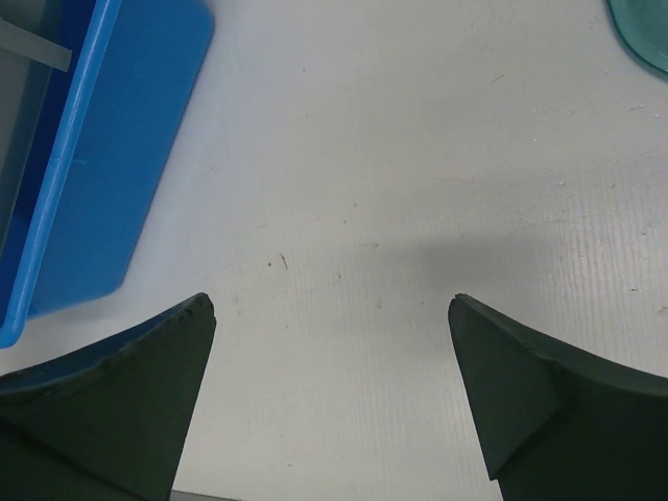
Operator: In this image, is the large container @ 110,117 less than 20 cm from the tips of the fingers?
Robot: No.
